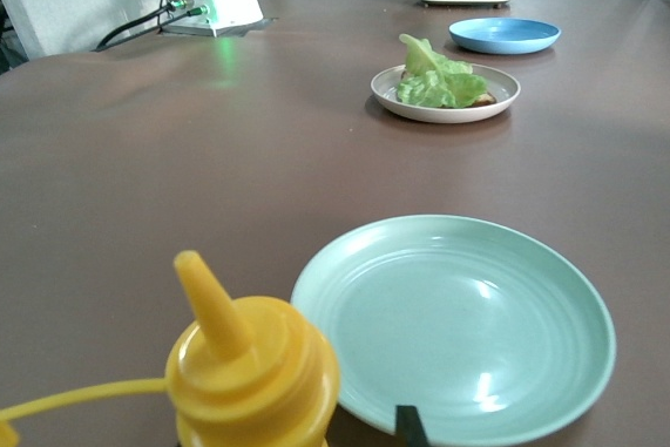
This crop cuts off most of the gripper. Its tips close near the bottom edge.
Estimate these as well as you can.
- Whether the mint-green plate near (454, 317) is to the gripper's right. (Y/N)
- Y.
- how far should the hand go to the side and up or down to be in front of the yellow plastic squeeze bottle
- Left: 1.1 cm, up: 3.9 cm.
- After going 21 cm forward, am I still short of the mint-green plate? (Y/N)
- N.
